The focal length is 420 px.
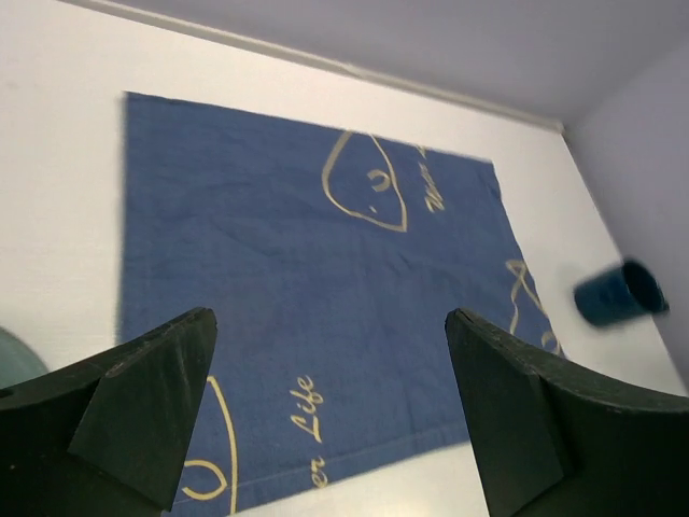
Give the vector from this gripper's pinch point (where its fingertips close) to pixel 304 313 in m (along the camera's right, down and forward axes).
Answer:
(-0.038, 0.034, 0.280)

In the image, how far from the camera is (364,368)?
1.420 feet

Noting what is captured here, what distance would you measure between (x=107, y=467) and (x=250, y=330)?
0.319 metres

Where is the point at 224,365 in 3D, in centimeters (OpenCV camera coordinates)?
(-10.9, 8.9, 37.3)

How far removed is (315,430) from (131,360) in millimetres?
319

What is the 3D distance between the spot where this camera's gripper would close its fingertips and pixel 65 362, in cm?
28.0

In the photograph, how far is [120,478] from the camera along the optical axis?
8.6 cm

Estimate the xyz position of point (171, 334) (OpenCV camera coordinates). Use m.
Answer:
(-0.047, 0.019, 0.112)

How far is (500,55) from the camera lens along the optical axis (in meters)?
0.704

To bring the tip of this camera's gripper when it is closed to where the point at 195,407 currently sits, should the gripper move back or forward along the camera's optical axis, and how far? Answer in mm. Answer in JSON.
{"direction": "back", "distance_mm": 21}

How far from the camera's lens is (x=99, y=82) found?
17.65 inches

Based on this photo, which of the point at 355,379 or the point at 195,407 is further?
the point at 355,379

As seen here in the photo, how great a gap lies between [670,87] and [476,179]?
0.440m

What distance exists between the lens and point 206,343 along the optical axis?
0.138m

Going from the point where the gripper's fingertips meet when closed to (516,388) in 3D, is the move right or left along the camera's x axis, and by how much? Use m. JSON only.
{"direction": "right", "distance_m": 0.041}

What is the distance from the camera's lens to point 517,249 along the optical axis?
63.9 centimetres

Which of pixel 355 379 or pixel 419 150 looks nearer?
pixel 355 379

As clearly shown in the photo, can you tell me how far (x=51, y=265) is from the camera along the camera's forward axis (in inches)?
13.67

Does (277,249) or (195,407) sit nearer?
(195,407)

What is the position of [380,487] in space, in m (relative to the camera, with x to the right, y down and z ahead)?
(0.031, 0.207, 0.390)

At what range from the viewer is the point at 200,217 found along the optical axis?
0.425 m

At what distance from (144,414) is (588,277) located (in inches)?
29.55

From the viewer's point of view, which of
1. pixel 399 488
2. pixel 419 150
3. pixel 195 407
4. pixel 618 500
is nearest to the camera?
pixel 618 500

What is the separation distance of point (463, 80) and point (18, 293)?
2.342 ft

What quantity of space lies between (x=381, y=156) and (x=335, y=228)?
160 mm

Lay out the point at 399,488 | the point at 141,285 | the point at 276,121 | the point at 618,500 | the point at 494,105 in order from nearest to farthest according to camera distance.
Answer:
the point at 618,500
the point at 141,285
the point at 399,488
the point at 276,121
the point at 494,105

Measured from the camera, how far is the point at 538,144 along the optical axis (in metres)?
0.824
